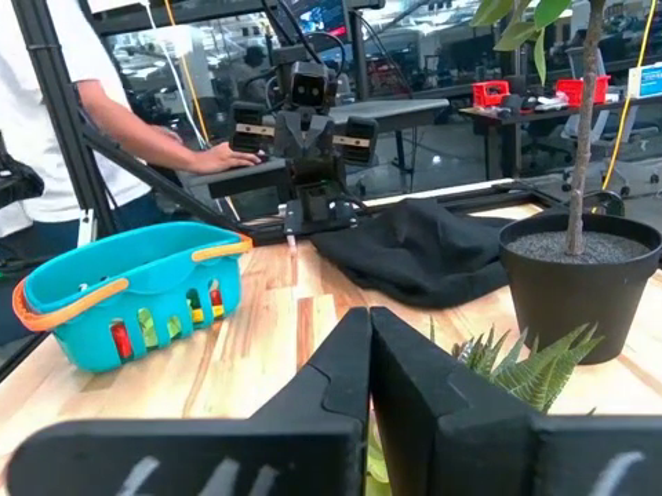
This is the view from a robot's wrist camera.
Question: Depth to pixel (86,252), please.
A) 30.9 inches
B) 21.0 inches
C) 14.3 inches
Answer: B

Question: is pixel (257,336) behind pixel (468,153) depth-wise
A) Yes
B) No
Answer: B

Question: What's the depth to pixel (166,414)?
A) 15.0 inches
B) 7.5 inches
Answer: A

Question: By what amount is pixel (442,88) deeper than pixel (48,291)?
A) 186.4 inches
B) 284.0 inches
C) 122.3 inches
Answer: C

